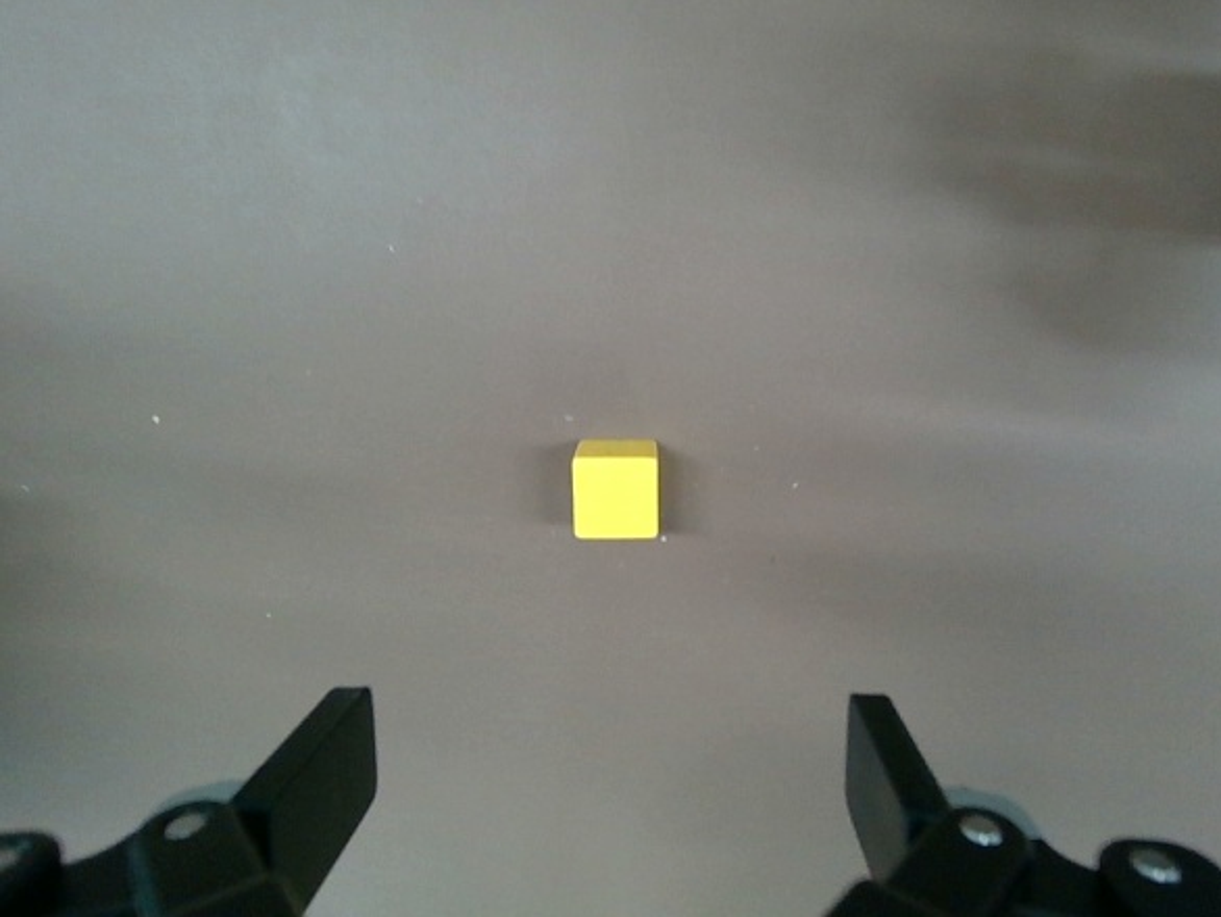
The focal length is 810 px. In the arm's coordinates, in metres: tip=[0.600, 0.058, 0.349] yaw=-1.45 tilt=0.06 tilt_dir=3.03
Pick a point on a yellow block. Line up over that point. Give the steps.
Yellow block: pixel (615, 492)
Going straight down, the gripper lands at: (656, 419)
Error right in the image ≈ -0.023 m
Error up in the image ≈ -0.034 m
Image right, in the arm's axes = (cos(yaw), sin(yaw)) = (cos(-1.45), sin(-1.45)) = (0.121, -0.993)
Image up, in the arm's axes = (-sin(yaw), cos(yaw)) = (0.993, 0.121)
Move = error right × image right + error up × image up = -0.023 × (0.121, -0.993) + (-0.034) × (0.993, 0.121) = (-0.037, 0.019) m
Target = tip + move = (0.600, 0.058) + (-0.037, 0.019) = (0.563, 0.077) m
Distance to move = √((-0.037)² + 0.019²) = 0.042 m
Lined up to begin with (within 0.02 m)? 0.042 ≥ 0.02, so no
